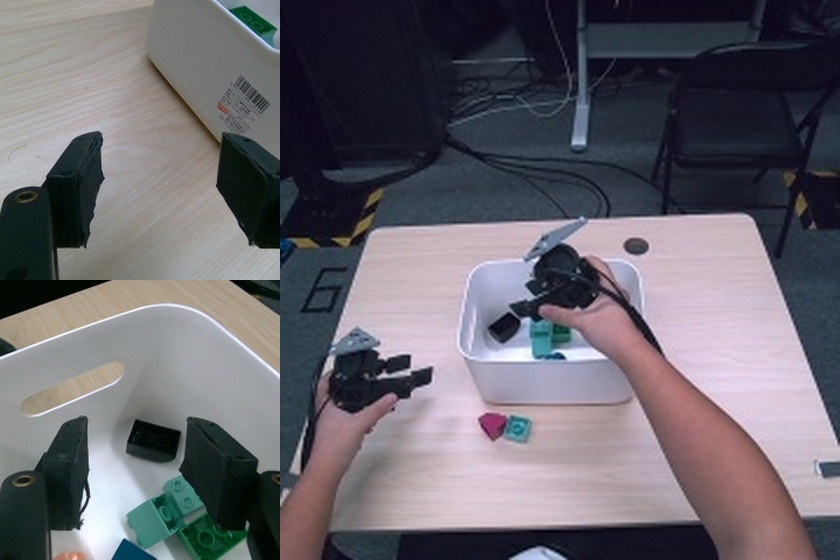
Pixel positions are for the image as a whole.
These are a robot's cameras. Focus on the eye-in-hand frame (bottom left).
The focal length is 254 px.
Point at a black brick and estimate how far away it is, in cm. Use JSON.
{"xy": [154, 439], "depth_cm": 24.6}
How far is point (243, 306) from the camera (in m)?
0.38
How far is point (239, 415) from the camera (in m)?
0.17
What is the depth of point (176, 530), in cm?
20.2
